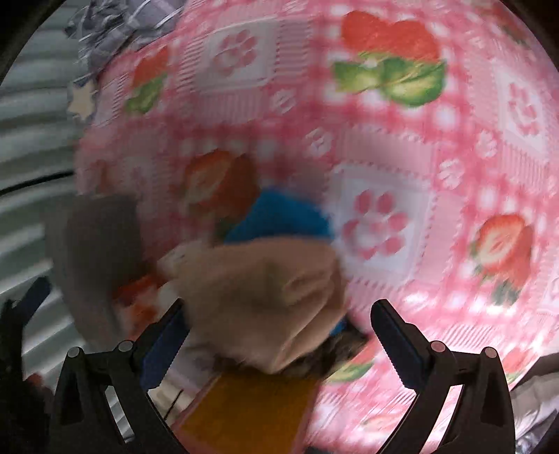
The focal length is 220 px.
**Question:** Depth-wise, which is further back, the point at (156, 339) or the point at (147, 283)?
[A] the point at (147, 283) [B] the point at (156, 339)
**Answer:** A

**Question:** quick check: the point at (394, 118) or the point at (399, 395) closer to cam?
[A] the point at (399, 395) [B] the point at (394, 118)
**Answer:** B

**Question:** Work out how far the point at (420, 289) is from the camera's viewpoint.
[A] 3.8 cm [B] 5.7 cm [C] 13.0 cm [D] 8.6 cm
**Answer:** C

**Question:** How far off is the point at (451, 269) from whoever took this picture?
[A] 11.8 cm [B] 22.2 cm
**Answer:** A

